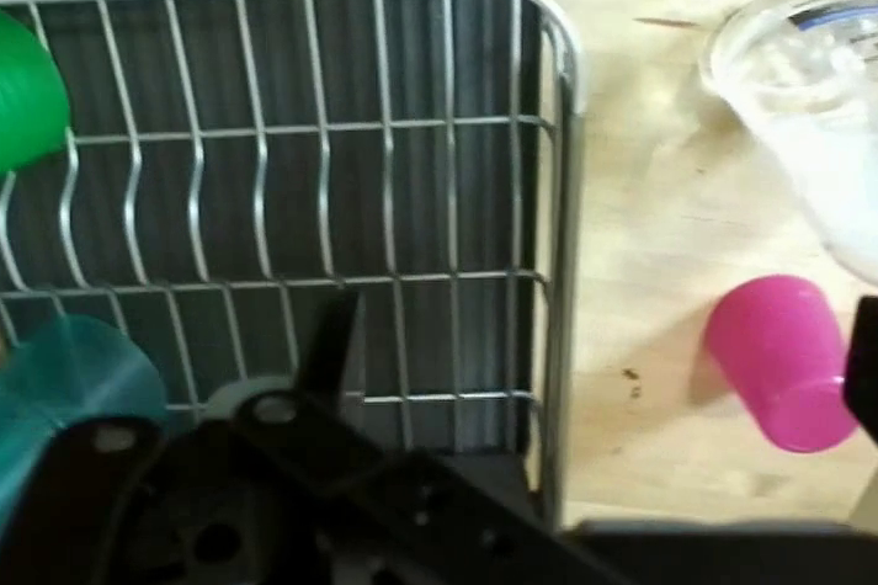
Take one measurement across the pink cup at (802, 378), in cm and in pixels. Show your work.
Physical size ≈ 10.0 cm
Edge pixels: (741, 286), (843, 439)
Size in pixels = √((843 − 741)² + (439 − 286)²) = 184 px
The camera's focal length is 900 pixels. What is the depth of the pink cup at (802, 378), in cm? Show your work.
Depth = focal length × physical size / size in pixels = 900 × 10.0 / 184 = 48.9 cm
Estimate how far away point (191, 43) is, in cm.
41.5
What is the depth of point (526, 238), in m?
0.474
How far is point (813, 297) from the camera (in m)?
0.530
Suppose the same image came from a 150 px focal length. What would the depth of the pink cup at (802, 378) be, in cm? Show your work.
Depth = focal length × physical size / size in pixels = 150 × 10.0 / 184 = 8.2 cm
